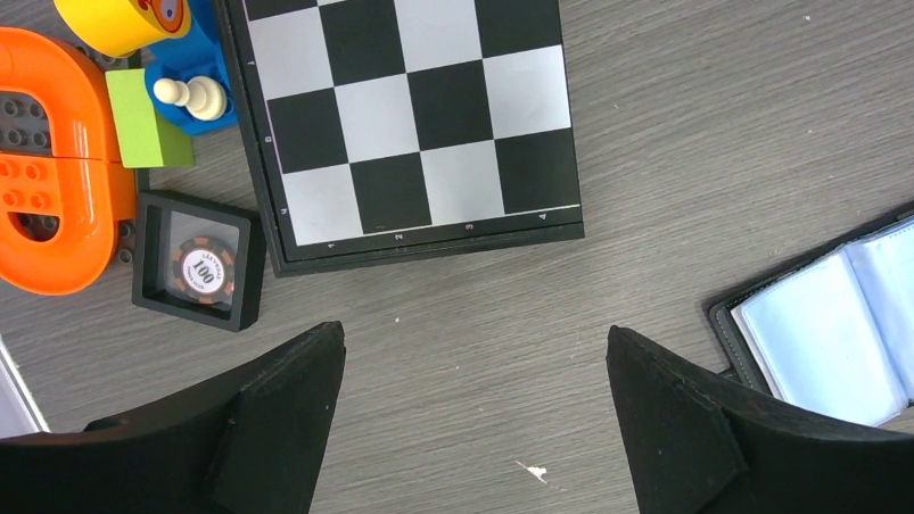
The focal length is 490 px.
What is the distance that the fingertips are from the cased poker chip? I need it in m. Format: JSON
=> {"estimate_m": 0.216}
Is the target, the green block, left or right of where the fingers are? Format: JSON
=> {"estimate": "left"}
Is the orange toy located at 72,187 less than 0.6 m from where the fingers end? Format: JSON
=> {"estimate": true}
Along the gripper's axis, how far is the green block ahead of the jaws? I need it in m. Format: JSON
=> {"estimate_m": 0.141}
